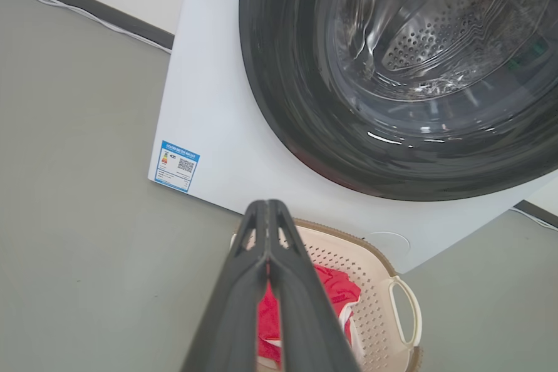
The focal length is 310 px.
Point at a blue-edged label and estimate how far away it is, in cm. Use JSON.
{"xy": [176, 167], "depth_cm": 56.9}
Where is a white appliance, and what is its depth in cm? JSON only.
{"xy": [223, 161], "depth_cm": 54.1}
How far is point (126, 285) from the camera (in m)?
0.487
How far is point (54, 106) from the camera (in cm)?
66.7
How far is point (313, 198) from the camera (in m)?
0.573
